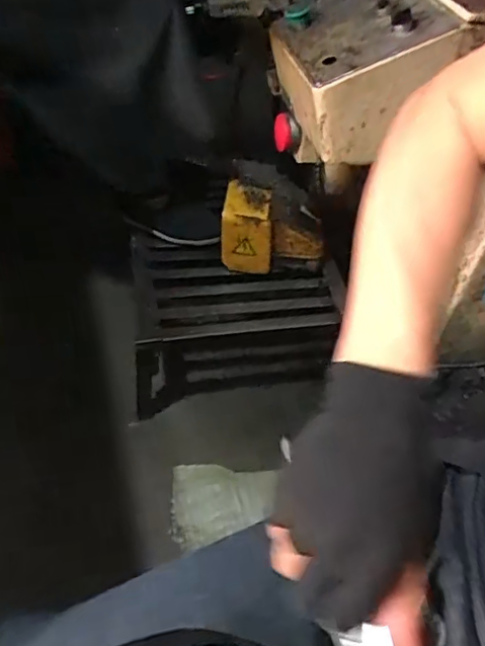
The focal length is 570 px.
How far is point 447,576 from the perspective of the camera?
0.400m

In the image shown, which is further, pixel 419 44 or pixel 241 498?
pixel 419 44

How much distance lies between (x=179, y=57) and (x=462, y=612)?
3.488 feet

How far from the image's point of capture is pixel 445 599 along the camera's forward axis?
39.1cm

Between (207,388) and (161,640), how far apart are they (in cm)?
101.6

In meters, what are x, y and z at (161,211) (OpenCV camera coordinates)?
(-0.186, -0.260, 1.324)

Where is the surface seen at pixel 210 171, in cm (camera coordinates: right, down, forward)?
(-8.0, -38.0, 141.9)

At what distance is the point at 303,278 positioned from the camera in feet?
4.100

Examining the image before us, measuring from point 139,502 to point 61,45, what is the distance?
0.925 meters

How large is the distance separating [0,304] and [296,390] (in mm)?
689

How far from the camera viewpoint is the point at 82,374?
1246 mm

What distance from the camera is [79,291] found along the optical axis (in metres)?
1.223

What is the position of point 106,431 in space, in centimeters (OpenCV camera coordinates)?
(-29.1, 23.3, 127.0)

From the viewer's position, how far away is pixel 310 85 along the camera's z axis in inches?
30.45

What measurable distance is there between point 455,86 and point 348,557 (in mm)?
292

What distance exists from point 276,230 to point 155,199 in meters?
0.319

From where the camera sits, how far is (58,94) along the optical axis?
115.7 centimetres

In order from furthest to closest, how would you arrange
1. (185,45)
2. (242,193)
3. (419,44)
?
(242,193)
(185,45)
(419,44)

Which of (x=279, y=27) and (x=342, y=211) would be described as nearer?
(x=279, y=27)

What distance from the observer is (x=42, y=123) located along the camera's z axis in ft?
3.924

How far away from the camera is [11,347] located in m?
1.196

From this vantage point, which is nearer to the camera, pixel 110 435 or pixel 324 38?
pixel 324 38

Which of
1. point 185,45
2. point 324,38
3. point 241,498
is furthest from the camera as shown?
point 185,45
